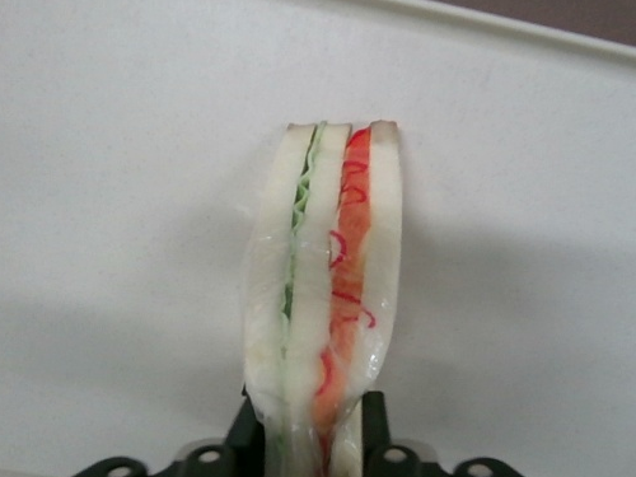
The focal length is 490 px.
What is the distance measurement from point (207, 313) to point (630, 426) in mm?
213

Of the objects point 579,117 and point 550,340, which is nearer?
point 579,117

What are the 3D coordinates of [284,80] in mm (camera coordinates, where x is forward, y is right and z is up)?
(208, -14, 65)

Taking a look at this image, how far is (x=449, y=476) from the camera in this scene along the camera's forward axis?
11.1 cm

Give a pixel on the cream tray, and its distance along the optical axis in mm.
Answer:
(98, 176), 221 mm

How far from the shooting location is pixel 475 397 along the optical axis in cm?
23.0

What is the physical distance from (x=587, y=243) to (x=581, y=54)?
8.0 cm

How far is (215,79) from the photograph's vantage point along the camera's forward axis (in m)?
0.21

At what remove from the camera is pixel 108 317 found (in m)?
0.23

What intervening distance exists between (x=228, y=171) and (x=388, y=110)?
7.3 cm

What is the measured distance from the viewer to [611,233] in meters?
0.21

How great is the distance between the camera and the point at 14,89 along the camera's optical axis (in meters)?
0.22

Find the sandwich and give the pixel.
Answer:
(321, 281)

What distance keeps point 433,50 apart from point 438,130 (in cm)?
3.2

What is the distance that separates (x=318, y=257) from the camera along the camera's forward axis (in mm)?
150

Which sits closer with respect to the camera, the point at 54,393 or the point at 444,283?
the point at 444,283

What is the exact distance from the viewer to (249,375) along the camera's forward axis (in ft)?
0.46

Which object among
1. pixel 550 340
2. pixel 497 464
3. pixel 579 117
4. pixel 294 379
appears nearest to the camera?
pixel 497 464

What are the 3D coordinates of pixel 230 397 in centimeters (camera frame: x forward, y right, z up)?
(23.9, -4.2, -7.7)
